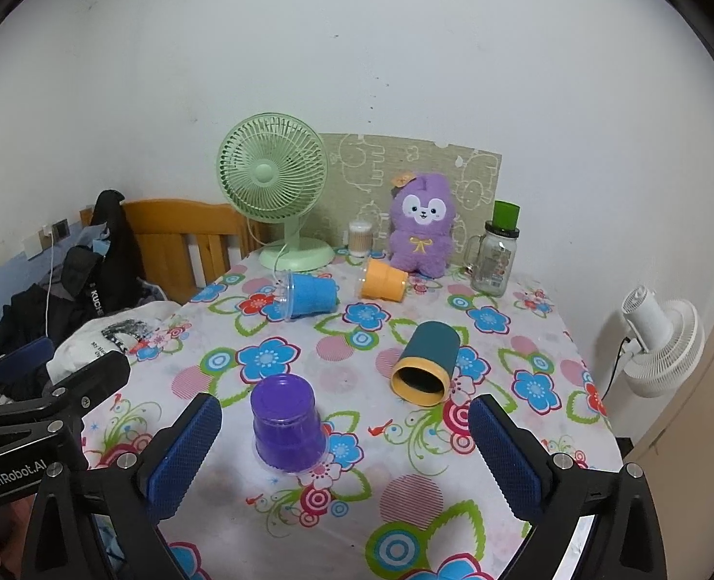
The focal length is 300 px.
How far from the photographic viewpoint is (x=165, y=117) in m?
0.66

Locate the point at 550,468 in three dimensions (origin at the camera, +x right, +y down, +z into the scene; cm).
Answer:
(5.6, 4.9, 6.0)

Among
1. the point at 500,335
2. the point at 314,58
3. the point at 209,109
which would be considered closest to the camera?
the point at 500,335

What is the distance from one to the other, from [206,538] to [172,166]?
0.93m

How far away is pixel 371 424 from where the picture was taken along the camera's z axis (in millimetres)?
294

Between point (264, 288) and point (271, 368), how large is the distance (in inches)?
8.80

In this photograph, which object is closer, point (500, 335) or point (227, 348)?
point (227, 348)

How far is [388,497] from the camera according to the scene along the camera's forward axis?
218mm

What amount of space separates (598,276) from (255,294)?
84.4 centimetres

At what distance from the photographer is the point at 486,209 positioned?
630 millimetres

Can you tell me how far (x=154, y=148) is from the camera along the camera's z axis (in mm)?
711

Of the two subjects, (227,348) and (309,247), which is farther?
(309,247)

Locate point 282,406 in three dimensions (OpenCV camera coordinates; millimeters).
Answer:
(-58, 91, 216)

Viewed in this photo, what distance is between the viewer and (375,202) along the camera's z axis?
0.69m

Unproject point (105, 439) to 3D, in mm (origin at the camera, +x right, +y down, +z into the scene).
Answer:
(-290, 166, 218)

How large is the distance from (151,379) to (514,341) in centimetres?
54.3

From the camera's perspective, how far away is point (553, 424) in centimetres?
28.2

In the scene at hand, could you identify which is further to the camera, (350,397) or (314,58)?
(314,58)

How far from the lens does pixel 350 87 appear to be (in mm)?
567

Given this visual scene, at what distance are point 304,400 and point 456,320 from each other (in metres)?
0.33

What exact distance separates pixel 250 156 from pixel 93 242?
2.664 ft

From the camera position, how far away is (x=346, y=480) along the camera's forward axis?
0.23 metres

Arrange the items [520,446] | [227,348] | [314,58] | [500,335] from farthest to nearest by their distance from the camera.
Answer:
[314,58] > [500,335] > [227,348] > [520,446]
